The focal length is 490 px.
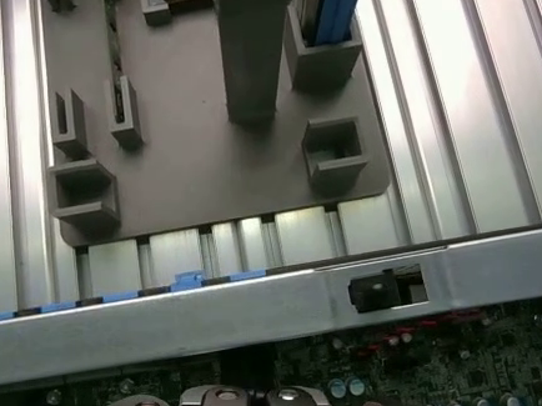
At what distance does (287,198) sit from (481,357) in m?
0.139

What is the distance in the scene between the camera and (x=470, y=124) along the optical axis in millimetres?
328

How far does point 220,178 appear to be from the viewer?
1.029 feet

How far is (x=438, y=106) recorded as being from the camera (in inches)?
13.06

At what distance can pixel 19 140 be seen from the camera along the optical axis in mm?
320

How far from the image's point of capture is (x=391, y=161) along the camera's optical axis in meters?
0.323

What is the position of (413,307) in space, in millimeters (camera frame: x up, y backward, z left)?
(-28, -134, -37)

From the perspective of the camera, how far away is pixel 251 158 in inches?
12.50

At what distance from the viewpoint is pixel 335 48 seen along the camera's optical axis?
0.967 ft

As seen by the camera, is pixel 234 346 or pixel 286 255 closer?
pixel 234 346

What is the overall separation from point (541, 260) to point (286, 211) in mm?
186

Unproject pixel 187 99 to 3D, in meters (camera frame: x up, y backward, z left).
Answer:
(0.069, -0.326, 0.056)

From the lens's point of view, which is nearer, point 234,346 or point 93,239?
point 234,346

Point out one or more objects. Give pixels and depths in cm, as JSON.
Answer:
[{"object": "motherboard", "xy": [473, 382], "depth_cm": 27.2}, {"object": "grey fixture tray", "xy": [197, 151], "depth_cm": 31.7}]

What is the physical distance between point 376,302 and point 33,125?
28.1 cm

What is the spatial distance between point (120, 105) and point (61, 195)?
6.8 cm

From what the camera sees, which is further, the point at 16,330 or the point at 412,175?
the point at 412,175

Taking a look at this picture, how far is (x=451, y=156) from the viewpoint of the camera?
32.3 centimetres
